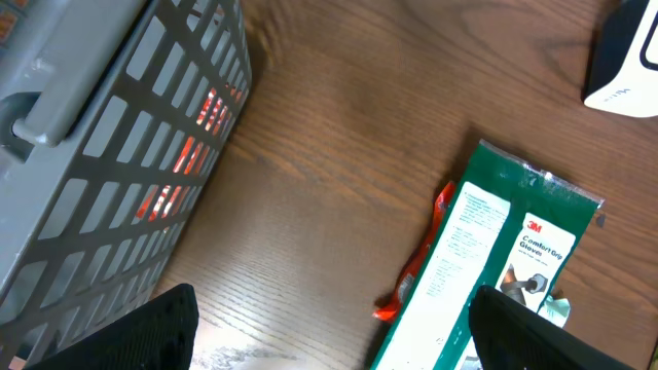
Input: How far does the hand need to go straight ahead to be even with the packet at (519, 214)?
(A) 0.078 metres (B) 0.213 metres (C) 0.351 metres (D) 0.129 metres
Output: B
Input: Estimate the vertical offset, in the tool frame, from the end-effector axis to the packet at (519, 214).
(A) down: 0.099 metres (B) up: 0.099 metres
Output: A
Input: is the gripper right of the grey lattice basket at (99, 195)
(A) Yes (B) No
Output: A
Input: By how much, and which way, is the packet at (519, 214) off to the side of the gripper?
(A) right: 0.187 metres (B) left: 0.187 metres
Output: A
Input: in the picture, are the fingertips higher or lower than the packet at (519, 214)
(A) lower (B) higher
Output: A
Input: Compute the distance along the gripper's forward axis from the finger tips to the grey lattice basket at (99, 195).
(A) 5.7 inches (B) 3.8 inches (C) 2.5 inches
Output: C
